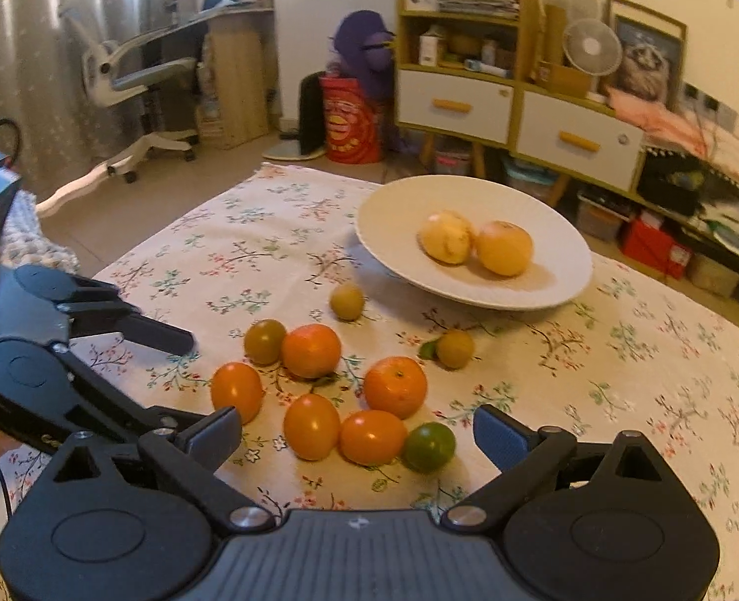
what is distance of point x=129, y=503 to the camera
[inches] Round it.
2 inches.
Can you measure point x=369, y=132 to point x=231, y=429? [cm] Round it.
137 centimeters.
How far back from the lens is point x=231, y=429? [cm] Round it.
11 centimeters.
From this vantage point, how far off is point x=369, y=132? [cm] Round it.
130 centimeters.
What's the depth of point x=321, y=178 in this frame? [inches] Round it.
19 inches.
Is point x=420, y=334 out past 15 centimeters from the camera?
Yes.
